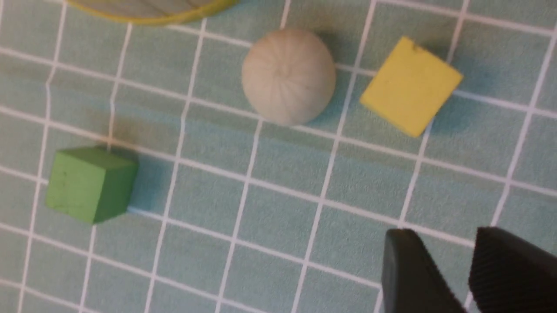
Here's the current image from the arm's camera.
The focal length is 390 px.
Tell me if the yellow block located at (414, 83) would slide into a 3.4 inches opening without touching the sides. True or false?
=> true
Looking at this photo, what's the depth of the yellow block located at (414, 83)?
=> 7.5 inches
